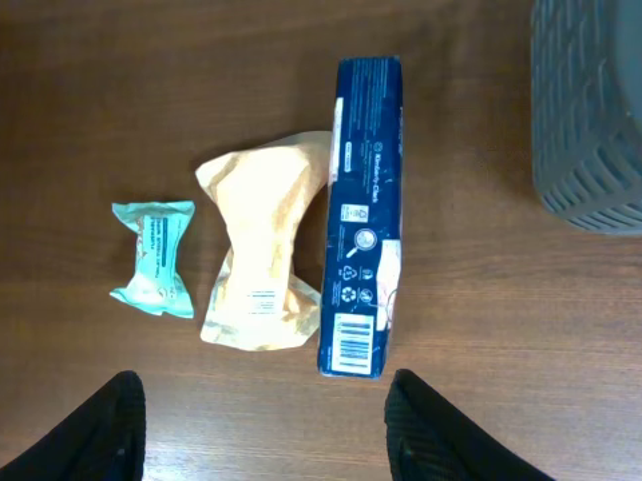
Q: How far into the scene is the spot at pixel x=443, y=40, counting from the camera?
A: 43.6 centimeters.
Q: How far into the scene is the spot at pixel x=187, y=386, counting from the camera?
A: 44.2 centimeters.
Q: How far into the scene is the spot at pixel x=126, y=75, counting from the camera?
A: 50.1 centimeters.
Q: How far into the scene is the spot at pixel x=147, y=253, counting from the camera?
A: 41.0 centimeters.
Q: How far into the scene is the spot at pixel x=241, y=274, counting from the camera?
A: 41.6 centimeters.
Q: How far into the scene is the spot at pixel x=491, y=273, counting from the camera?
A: 40.4 centimeters.
